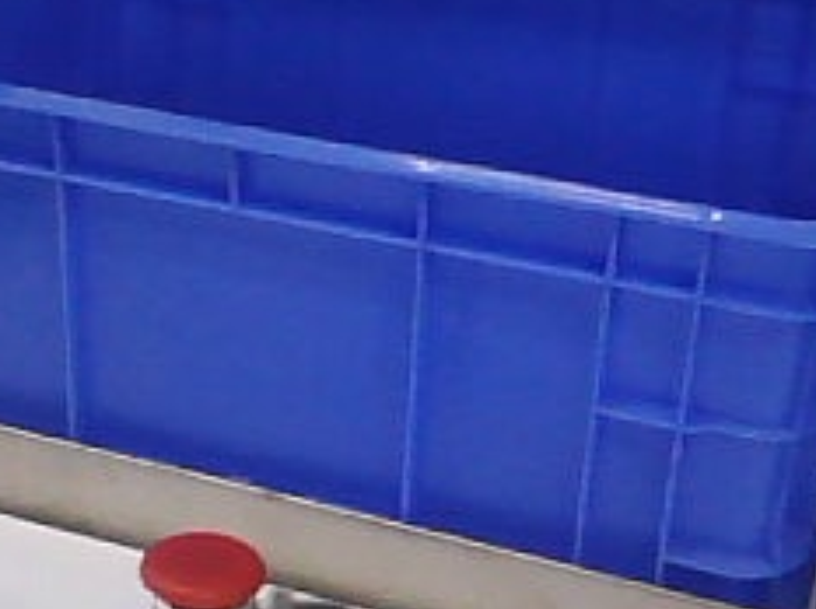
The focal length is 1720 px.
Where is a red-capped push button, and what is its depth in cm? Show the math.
Pixel: (204, 575)
Edge pixels: (141, 575), (264, 575)
Size in the image = 264 - 141 = 123 px
Actual size ≈ 3.7 cm
Distance from the camera = focal length × actual size / size in the image = 1720 × 3.7 / 123 = 51.7 cm
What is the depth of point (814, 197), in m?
0.84
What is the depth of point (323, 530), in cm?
64.8
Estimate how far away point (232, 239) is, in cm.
61.6
